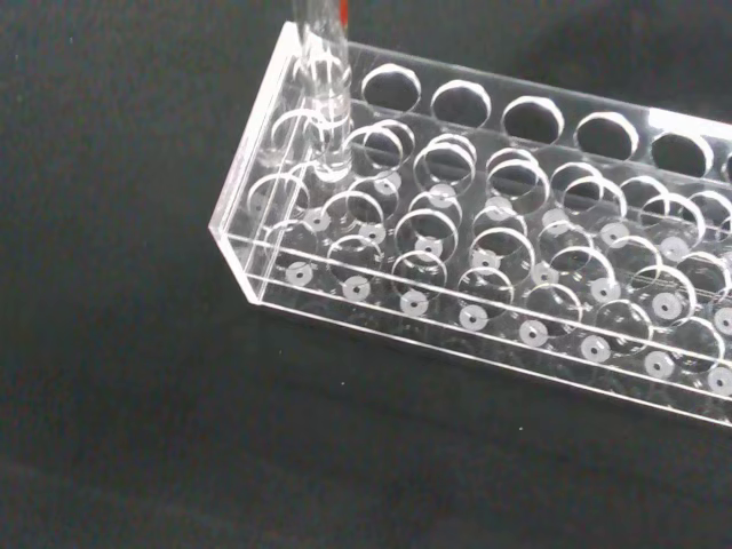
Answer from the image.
I want the one farther from the camera, point <304, 56> or point <235, 65>.
Answer: Point <235, 65>.
Determine whether point <187, 272> is located at a distance greater than 5 in from the camera.
Answer: Yes.
between point <146, 293> and point <591, 36> which is further from camera
Answer: Point <591, 36>.
